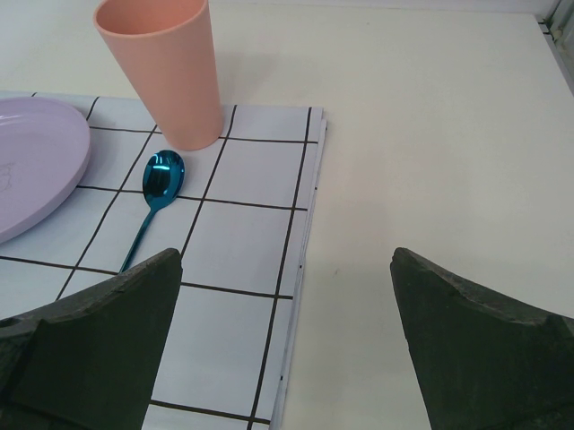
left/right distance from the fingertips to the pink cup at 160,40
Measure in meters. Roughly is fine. Left 0.09 m.
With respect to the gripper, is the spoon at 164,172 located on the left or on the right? Left.
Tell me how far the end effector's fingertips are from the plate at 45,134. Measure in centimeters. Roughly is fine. 36 cm.
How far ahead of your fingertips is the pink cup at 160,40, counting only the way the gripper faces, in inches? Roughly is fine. 7 in.
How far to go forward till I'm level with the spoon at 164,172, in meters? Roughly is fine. 0.14 m.
